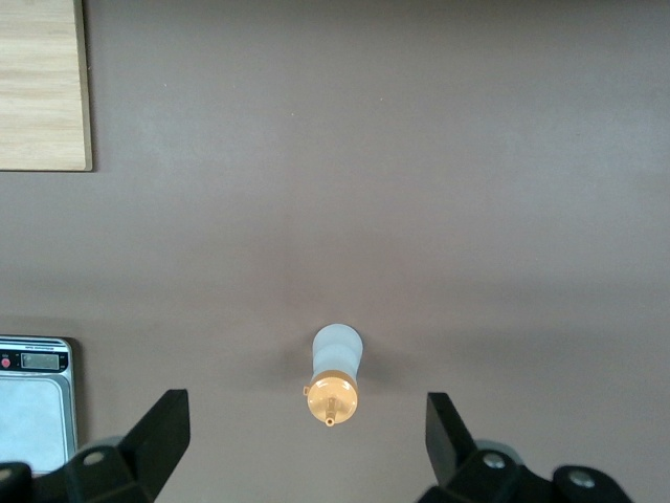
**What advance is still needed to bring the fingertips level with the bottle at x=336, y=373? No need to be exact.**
0.26 m.

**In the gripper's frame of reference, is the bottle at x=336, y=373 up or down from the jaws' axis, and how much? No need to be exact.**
0.10 m down.

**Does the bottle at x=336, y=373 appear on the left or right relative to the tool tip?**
Right.

